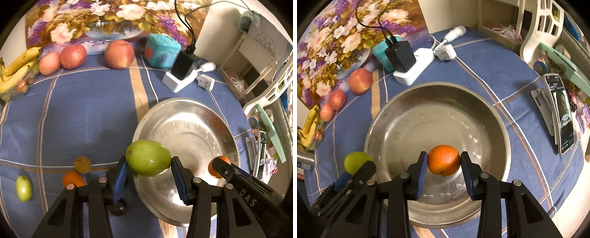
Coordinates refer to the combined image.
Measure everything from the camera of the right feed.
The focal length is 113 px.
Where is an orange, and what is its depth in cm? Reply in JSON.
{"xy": [444, 159], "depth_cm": 10.8}
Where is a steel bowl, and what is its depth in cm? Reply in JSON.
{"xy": [399, 102], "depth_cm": 19.8}
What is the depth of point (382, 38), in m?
0.232
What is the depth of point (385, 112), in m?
0.190
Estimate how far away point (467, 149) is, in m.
0.174
